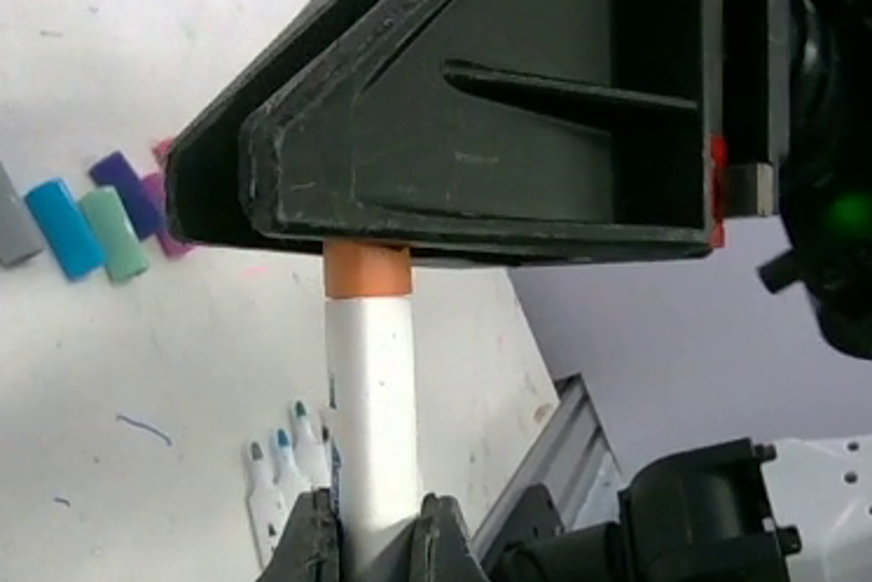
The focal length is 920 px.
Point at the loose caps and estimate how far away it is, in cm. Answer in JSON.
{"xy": [73, 220], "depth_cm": 28.5}
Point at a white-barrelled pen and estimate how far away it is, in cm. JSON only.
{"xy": [375, 396], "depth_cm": 12.6}
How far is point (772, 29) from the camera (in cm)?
16.0
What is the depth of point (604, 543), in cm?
46.1
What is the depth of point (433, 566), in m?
0.107
